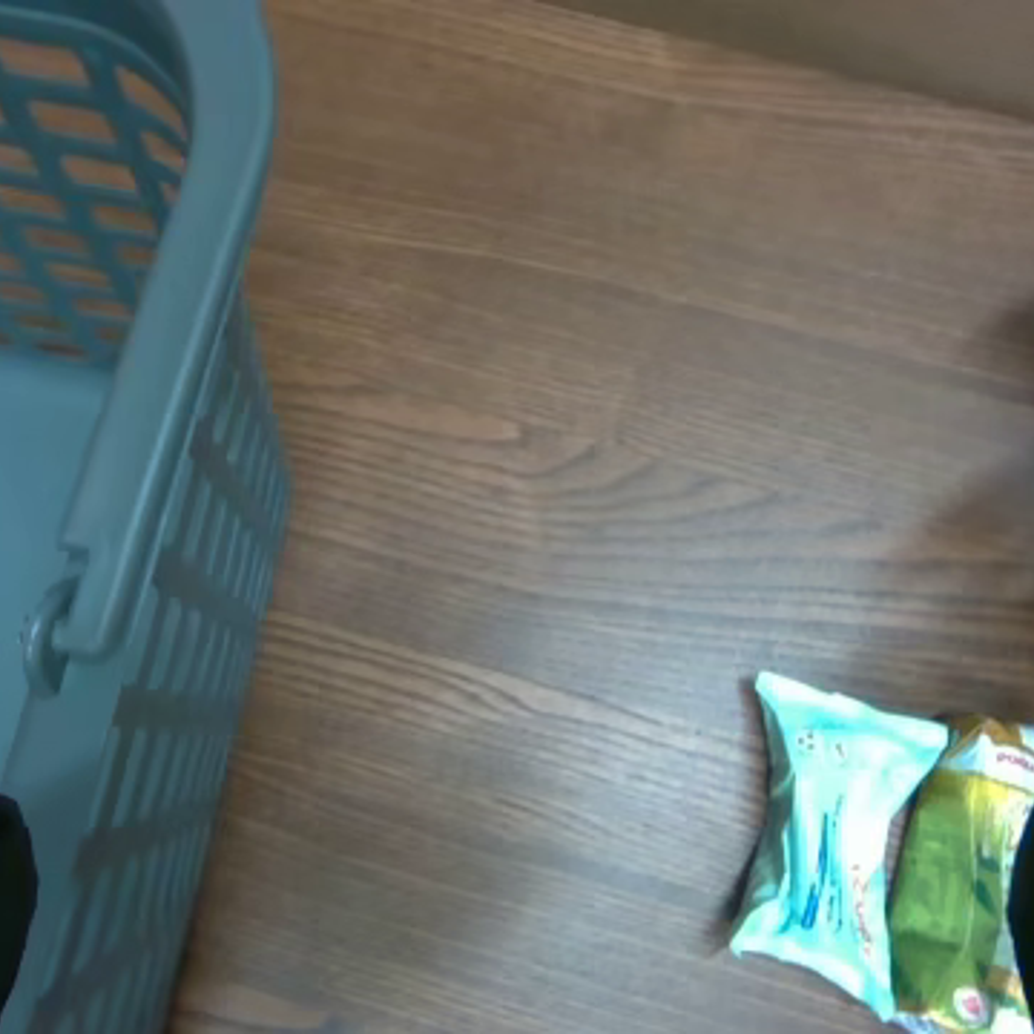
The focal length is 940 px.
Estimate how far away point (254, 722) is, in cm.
43.8
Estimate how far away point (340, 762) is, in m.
0.434
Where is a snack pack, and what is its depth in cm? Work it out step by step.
Location: (857, 751)
Opposite edges: (801, 963), (854, 701)
Apparent span = √((854 − 801)² + (963 − 701)²) = 267 px
Actual span ≈ 11.6 cm
Depth = focal length × actual span / apparent span = 940 × 11.6 / 267 = 40.8 cm
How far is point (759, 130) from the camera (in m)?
0.523
